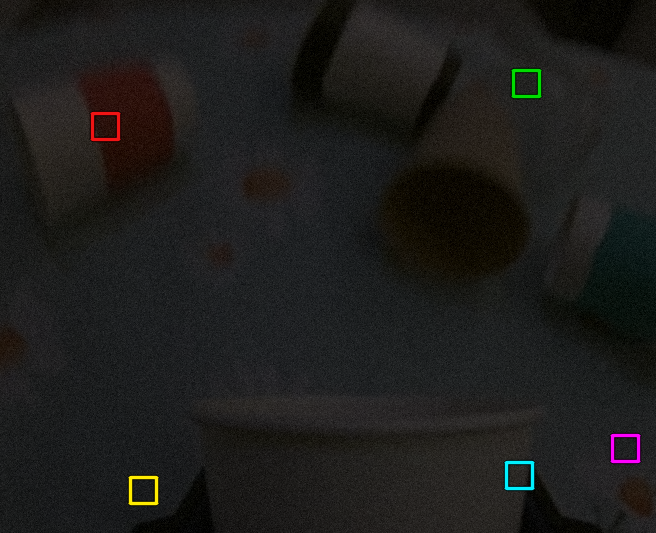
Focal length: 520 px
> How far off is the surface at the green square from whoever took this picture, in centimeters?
27.1 cm.
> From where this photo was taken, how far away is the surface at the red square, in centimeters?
22.8 cm.
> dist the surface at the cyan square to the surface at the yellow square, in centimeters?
15.8 cm.
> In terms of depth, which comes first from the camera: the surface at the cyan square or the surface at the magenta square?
The surface at the cyan square.
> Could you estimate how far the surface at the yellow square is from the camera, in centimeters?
18.5 cm.
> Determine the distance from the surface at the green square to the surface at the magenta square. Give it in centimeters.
20.4 cm.
